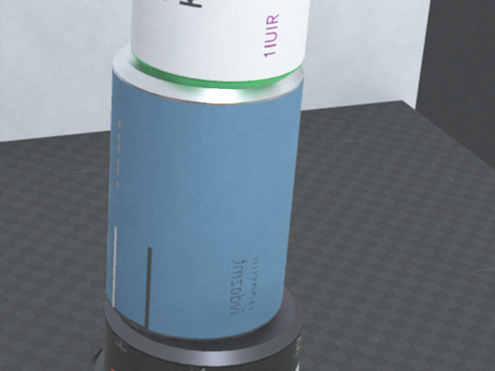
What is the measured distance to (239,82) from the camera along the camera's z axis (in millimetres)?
461

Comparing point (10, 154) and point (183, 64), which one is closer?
point (183, 64)

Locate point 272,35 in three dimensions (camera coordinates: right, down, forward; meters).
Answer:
(0.009, -0.054, 0.459)

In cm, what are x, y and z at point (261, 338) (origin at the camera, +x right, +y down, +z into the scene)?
(0.5, 6.2, 52.1)

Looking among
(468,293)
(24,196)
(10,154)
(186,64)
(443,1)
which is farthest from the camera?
(443,1)

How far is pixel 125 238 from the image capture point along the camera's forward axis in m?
0.504

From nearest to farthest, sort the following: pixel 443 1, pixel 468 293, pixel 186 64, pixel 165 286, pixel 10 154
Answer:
pixel 186 64 → pixel 165 286 → pixel 468 293 → pixel 10 154 → pixel 443 1

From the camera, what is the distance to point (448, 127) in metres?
2.032

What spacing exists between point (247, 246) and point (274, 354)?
51 millimetres

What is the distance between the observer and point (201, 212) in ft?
1.589

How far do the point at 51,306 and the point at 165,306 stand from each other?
0.569 feet

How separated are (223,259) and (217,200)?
26 mm

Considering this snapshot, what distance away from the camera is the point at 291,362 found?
53.4cm

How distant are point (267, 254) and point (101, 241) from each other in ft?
0.785

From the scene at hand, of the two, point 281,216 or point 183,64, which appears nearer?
point 183,64

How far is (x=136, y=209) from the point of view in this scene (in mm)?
494

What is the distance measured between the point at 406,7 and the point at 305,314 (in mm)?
325

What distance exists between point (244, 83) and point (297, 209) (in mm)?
325

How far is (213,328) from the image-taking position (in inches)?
20.01

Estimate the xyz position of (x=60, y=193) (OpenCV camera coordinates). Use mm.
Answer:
(-113, 5, 778)

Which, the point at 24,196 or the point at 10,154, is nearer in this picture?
the point at 24,196

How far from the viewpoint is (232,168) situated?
1.568 feet

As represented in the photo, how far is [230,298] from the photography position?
0.504 m
